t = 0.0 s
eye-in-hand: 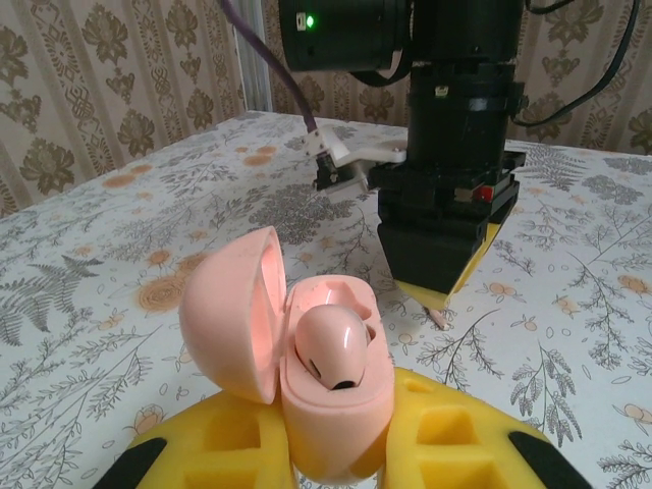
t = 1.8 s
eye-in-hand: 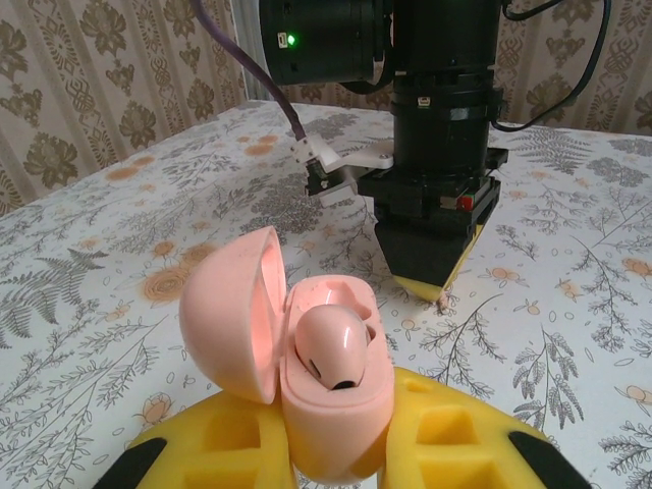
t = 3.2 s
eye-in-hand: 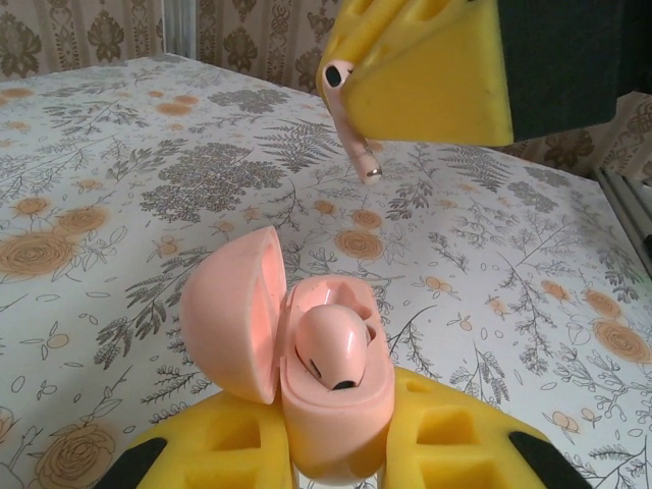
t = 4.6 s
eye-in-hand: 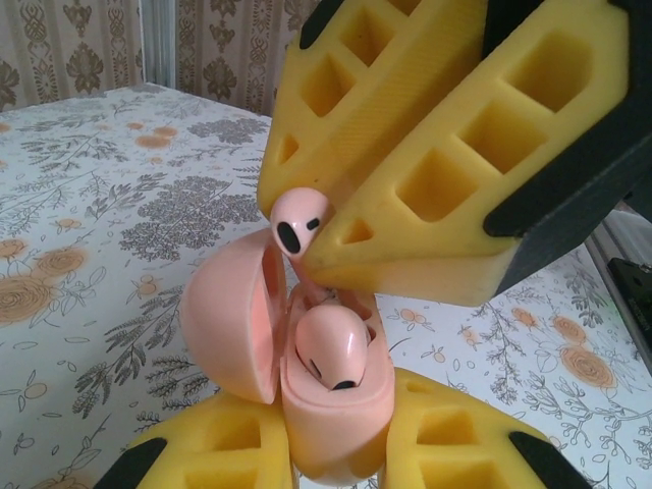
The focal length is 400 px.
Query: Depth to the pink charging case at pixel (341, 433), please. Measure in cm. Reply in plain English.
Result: Estimated at 6.2 cm.
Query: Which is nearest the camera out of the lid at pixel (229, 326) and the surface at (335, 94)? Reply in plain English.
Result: Going with the lid at pixel (229, 326).
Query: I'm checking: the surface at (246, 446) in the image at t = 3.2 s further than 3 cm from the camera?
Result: Yes
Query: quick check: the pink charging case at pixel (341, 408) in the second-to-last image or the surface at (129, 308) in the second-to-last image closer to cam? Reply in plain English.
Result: The nearer one is the pink charging case at pixel (341, 408) in the second-to-last image.
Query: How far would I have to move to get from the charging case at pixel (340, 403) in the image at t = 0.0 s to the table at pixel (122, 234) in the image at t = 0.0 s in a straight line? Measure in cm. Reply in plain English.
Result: Straight line: 40.2 cm.
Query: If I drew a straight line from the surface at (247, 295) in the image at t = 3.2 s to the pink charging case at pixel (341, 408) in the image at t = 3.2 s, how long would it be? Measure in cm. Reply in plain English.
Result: It comes to 2.3 cm.
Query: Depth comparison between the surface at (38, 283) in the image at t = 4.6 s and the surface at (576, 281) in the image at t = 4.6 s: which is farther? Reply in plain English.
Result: The surface at (576, 281) in the image at t = 4.6 s is the more distant one.
